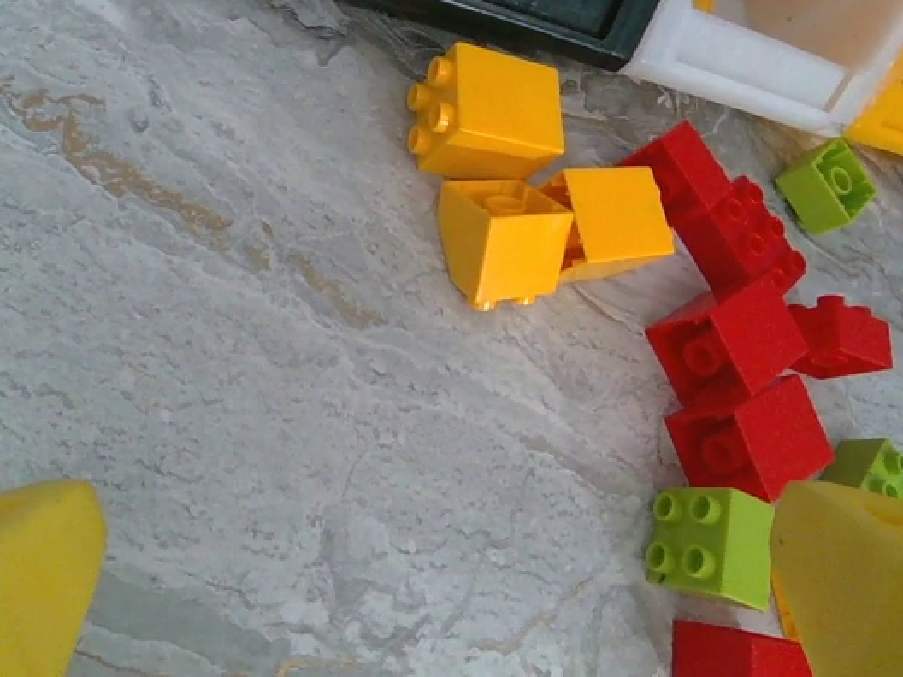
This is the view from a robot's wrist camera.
**If the photo were rotated 180 degrees, which side would the green lego at x=710, y=541 end up on, right or left?**
left

**If an object at the centre and the green lego at x=710, y=541 were listed from right to left, would the green lego at x=710, y=541 be listed after or before the centre object?**
before

